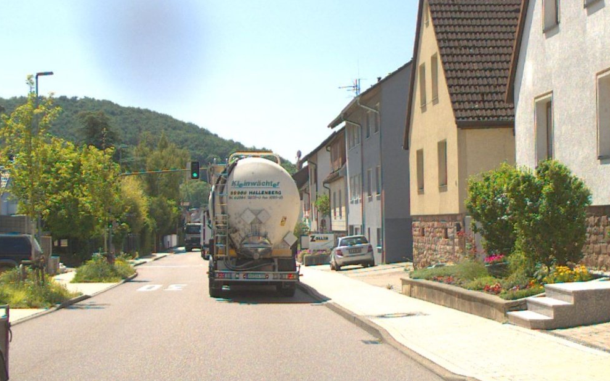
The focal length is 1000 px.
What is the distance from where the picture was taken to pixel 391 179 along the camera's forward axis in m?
44.4

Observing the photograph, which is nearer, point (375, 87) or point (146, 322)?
point (146, 322)

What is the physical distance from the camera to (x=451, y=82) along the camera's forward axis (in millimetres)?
30211

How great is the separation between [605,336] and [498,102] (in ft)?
57.9

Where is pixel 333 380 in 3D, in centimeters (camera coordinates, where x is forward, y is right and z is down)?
(1092, 31, 200)

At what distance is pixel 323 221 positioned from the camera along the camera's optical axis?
231 feet

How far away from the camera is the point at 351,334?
1654 centimetres

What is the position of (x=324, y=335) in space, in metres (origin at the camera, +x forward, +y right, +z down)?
(16.26, 0.31, 2.27)

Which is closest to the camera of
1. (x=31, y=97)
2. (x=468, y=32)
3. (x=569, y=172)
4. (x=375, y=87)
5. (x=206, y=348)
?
(x=206, y=348)

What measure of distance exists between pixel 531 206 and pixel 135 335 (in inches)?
280

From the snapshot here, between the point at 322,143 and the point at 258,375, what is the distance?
66574 millimetres

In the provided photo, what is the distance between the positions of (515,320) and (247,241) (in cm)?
1227

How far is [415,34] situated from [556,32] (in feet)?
47.5

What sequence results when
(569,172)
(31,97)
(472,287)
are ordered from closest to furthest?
(569,172) < (472,287) < (31,97)

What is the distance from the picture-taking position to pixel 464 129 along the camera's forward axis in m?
29.5

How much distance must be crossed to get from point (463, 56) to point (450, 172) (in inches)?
138

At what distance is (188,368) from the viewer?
1204 cm

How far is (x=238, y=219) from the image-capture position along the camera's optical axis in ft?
87.4

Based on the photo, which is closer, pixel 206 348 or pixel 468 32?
pixel 206 348

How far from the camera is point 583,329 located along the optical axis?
1372 cm

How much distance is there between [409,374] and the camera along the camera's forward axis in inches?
446

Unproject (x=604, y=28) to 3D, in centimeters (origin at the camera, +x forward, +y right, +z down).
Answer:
(1799, 540, -279)

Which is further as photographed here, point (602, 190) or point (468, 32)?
point (468, 32)
